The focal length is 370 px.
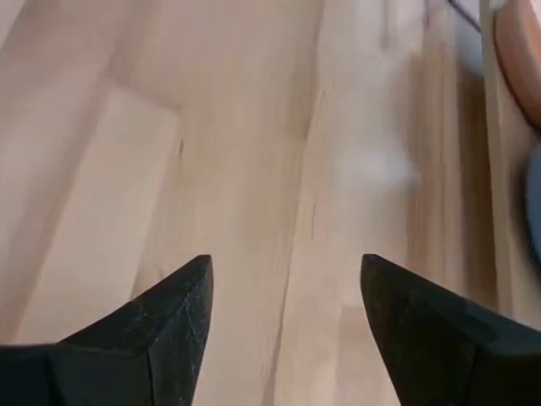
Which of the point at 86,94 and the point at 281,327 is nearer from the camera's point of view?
the point at 86,94

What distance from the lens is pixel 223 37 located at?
247 millimetres

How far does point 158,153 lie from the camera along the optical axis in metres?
0.203

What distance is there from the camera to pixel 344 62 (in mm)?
313

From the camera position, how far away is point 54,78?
18.1 cm

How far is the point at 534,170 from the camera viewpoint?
31.4 cm

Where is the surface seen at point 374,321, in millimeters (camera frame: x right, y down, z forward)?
(27, 31, 97)

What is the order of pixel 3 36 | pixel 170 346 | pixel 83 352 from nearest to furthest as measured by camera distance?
pixel 83 352 → pixel 170 346 → pixel 3 36

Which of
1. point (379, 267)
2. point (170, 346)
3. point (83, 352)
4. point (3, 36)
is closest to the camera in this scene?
point (83, 352)

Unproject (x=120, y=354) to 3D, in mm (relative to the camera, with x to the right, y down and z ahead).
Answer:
(-23, 23, 54)

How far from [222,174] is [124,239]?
7.0cm

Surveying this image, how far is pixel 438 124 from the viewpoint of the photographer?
1.228ft

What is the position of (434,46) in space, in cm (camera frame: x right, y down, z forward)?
(18.0, -17.1, 40.7)

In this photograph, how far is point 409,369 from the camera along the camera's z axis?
0.080 m

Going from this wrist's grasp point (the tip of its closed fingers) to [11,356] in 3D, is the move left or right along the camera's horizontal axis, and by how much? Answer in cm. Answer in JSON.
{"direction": "left", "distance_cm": 3.1}

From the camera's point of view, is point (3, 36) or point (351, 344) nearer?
point (3, 36)

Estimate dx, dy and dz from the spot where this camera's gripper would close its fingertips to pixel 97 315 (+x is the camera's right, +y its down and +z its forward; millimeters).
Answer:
(-87, 33, 58)

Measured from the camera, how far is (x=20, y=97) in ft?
0.557

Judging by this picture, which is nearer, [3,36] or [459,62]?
[3,36]

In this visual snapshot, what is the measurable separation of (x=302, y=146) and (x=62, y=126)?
0.504ft

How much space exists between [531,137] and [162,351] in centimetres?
43.4

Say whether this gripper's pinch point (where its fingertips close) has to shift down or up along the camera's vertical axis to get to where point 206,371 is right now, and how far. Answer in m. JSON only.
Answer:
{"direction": "down", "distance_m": 0.069}

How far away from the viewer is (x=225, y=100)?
237 mm

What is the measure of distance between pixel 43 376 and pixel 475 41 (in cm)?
56.6

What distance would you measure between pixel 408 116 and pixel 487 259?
16.2cm

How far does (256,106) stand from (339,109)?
0.080 m

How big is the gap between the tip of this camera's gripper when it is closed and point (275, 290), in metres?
0.120
